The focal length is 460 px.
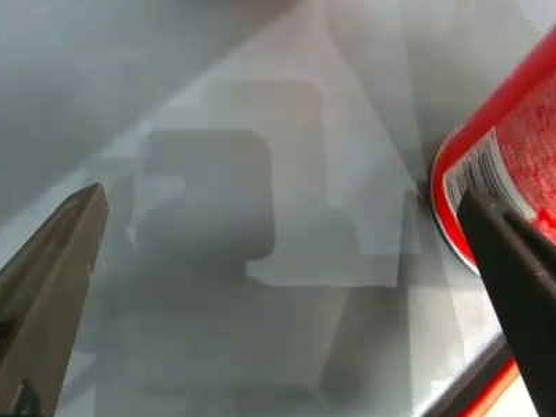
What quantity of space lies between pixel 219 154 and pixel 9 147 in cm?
8.2

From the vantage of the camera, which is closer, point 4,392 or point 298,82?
point 4,392

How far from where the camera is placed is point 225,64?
184 millimetres

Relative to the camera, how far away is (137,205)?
16.4 cm

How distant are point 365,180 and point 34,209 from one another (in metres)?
0.122

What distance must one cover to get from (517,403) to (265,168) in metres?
0.113

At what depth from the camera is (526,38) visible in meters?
0.190

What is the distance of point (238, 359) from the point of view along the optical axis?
147 millimetres

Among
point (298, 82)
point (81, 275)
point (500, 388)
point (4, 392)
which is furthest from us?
point (298, 82)

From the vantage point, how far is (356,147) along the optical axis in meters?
0.173

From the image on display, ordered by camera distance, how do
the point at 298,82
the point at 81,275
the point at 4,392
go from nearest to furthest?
1. the point at 4,392
2. the point at 81,275
3. the point at 298,82

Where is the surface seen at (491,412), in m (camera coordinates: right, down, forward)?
(0.067, 0.064, 0.144)

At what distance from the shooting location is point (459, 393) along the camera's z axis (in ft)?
0.480

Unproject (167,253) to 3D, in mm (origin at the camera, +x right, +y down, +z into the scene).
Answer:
(-39, 16, 158)

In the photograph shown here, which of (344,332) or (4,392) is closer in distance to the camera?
(4,392)

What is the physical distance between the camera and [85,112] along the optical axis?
0.176m

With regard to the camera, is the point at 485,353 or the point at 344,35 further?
the point at 344,35

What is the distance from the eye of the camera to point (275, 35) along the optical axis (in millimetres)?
189

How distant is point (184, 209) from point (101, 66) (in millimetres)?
72

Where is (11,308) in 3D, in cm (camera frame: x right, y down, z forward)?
(-4.8, 1.8, 7.8)

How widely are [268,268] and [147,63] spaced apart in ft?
0.319

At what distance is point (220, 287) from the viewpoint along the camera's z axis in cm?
15.5

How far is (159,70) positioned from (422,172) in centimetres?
11.0
